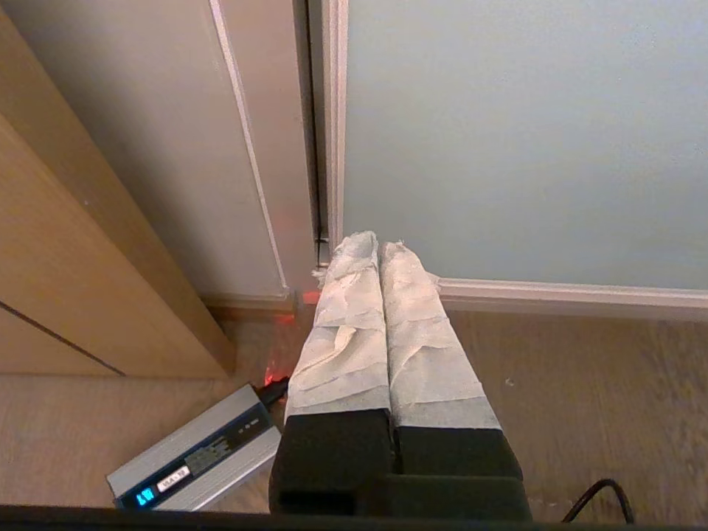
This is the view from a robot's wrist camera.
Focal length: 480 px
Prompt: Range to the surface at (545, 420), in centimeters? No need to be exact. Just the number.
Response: 66

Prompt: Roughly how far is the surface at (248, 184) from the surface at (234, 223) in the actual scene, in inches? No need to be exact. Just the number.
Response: 3

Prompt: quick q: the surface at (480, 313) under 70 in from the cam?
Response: Yes.

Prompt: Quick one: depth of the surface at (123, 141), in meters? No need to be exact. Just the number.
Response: 0.41

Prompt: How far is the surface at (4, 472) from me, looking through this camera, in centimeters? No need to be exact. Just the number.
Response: 61

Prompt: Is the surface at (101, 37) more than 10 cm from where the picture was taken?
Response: Yes.

